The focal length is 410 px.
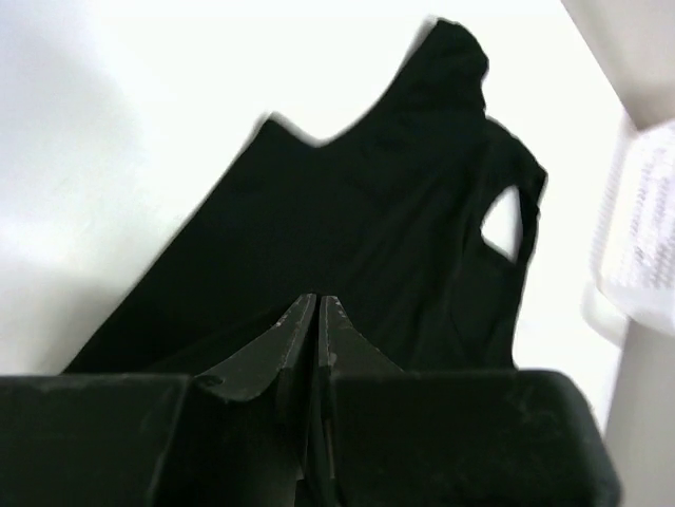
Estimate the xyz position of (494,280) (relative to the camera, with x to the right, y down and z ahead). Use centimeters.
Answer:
(18.1, 2.3, 45.0)

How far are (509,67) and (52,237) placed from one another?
458 mm

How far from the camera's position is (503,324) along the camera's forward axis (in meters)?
0.470

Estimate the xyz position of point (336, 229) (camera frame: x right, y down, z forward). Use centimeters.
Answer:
(0.6, -2.3, 31.9)

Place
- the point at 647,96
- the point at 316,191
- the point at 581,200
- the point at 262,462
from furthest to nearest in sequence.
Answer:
the point at 647,96 → the point at 581,200 → the point at 316,191 → the point at 262,462

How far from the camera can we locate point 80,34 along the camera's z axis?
21.5cm

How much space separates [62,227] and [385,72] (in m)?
0.265

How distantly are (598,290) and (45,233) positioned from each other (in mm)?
704

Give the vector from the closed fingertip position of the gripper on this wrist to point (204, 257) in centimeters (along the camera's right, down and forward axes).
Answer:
(-7.6, -1.8, 11.4)

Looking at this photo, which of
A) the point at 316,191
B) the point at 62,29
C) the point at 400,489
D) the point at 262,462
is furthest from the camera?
the point at 316,191

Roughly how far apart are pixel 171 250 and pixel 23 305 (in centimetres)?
7.9

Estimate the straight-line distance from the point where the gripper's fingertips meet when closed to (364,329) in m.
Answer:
0.200

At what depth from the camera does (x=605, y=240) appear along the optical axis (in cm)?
63.0

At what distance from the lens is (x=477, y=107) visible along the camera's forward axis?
1.269 feet

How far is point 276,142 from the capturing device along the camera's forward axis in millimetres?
285

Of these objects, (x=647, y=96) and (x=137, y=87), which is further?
(x=647, y=96)

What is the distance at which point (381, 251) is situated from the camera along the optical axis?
1.136 ft

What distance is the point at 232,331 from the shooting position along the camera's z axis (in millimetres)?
278

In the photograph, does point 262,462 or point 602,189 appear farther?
point 602,189

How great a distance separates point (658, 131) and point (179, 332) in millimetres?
755

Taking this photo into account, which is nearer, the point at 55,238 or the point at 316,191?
the point at 55,238

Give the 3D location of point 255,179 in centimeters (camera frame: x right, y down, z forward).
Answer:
(-5.0, -5.4, 27.8)

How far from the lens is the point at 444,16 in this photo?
1.237 ft

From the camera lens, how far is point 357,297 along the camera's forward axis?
0.335 metres

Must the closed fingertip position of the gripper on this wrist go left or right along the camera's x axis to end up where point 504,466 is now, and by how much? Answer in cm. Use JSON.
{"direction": "right", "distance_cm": 1.7}

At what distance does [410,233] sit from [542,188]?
21.4 cm

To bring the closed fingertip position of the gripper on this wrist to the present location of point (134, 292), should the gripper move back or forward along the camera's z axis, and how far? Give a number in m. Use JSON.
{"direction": "forward", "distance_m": 0.091}
